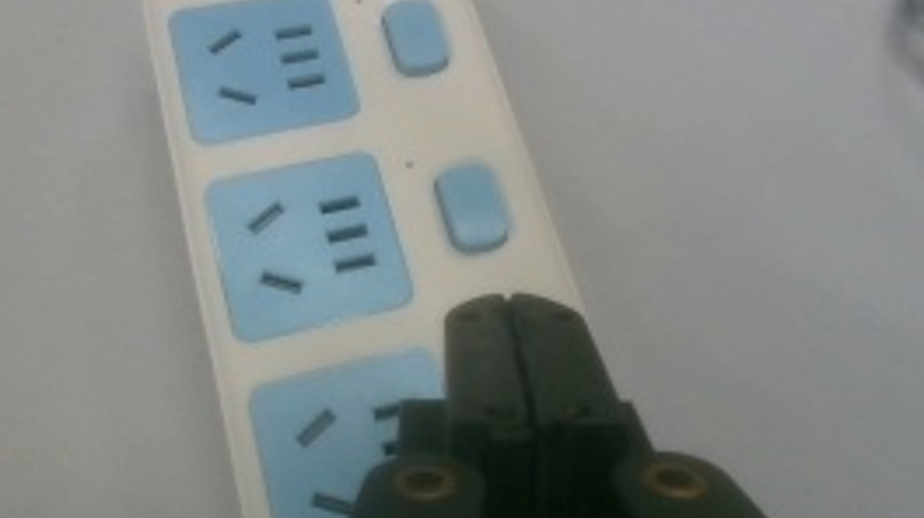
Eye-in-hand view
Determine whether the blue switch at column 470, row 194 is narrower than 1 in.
Yep
